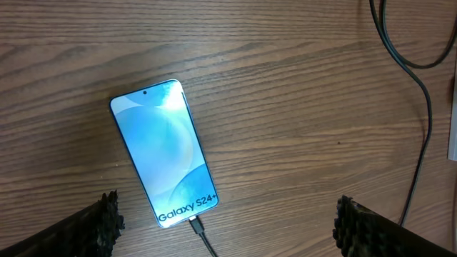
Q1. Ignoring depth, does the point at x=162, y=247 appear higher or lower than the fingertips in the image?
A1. lower

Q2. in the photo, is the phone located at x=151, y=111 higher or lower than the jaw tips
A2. higher

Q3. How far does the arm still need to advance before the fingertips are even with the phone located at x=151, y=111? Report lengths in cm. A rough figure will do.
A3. around 15 centimeters

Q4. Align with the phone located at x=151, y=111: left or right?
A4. left

